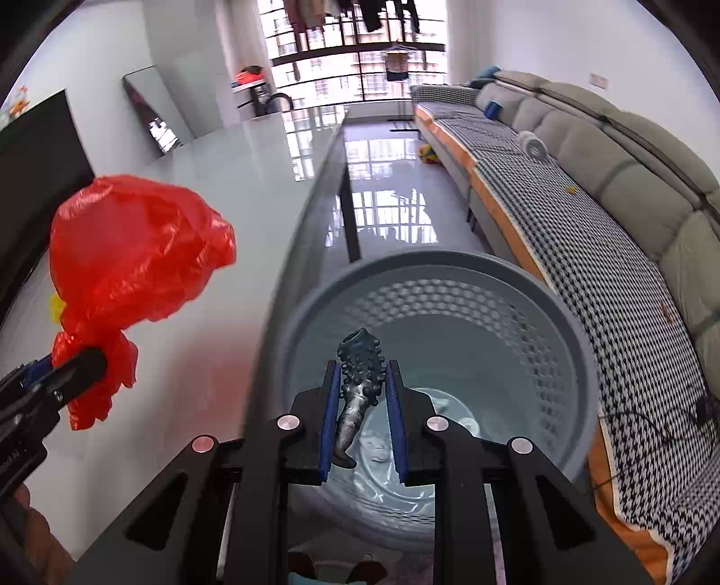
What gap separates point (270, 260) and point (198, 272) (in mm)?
144

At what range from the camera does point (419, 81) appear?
263.2 centimetres

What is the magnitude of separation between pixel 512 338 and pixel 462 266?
0.310ft

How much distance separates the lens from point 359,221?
1547 mm

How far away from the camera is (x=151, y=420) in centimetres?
14.9

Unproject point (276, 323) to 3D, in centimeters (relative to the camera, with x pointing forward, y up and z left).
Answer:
(21.6, -1.3, 6.8)

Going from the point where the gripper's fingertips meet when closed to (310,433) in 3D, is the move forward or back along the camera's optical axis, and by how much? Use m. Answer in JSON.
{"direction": "back", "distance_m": 0.055}

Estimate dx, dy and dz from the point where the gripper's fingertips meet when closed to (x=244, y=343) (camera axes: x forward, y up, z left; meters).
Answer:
(0.059, 0.010, 0.086)

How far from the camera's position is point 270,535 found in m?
0.038

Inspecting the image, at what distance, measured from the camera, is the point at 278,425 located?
0.073 m

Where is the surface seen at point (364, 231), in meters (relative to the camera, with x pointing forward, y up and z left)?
(1.475, 0.414, -0.020)

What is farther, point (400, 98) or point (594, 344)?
point (400, 98)

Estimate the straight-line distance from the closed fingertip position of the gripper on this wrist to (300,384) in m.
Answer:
0.108

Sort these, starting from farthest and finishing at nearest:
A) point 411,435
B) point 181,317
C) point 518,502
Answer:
point 181,317 > point 411,435 > point 518,502

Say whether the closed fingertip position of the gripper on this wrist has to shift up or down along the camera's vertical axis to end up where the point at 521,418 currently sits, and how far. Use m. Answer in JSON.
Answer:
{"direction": "down", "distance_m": 0.078}

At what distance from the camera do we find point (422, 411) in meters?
0.084

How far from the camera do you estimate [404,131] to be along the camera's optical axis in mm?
2652

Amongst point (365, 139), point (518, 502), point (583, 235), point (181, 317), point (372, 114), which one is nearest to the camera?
point (518, 502)

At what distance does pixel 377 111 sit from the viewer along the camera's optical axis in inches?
116.06

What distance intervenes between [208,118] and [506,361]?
2.549 m

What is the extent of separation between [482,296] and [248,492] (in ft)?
0.912

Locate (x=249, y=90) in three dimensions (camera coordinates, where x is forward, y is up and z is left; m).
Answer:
(2.128, 2.353, 1.200)

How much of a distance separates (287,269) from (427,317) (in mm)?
166

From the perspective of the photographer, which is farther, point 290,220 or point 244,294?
point 290,220

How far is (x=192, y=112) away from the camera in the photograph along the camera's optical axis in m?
1.533

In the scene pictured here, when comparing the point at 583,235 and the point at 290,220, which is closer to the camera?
the point at 290,220

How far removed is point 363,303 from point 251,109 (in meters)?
3.122
